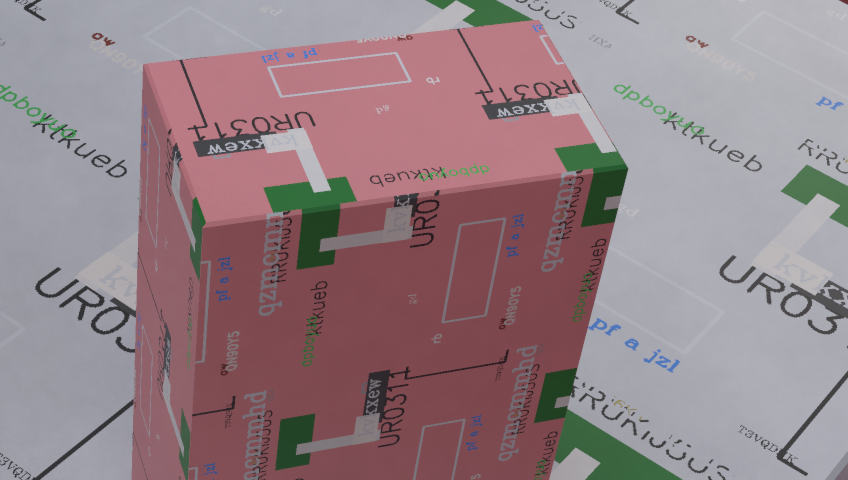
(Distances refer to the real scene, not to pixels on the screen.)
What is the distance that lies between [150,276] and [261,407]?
4.7 cm

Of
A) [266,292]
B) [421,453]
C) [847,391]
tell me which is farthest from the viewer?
[847,391]

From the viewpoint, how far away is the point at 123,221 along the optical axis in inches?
25.97

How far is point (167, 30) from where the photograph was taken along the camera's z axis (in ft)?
2.425

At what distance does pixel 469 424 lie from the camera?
19.37 inches

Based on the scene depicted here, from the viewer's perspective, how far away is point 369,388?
0.469m

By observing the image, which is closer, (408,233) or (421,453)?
(408,233)

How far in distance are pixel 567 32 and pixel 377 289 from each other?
344mm

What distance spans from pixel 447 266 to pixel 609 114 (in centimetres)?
29.8

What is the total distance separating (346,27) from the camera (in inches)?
29.69

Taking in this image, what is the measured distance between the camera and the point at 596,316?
65.4cm

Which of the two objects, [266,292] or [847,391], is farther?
[847,391]

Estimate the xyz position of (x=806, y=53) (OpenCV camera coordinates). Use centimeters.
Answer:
(15.3, -7.5, 77.8)

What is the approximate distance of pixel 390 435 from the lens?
0.484 m

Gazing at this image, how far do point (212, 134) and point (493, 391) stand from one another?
103 millimetres

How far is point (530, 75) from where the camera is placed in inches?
18.30

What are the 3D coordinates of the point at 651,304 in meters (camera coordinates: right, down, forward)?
(0.077, 0.022, 0.661)

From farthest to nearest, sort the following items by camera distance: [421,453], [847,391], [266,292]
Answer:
[847,391] → [421,453] → [266,292]

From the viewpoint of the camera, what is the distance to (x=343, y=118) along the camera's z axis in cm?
44.5

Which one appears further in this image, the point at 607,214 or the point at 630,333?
the point at 630,333

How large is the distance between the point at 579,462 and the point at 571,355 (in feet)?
0.414

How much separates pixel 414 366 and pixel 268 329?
44mm

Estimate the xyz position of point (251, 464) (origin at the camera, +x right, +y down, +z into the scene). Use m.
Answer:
(-0.042, 0.055, 0.474)
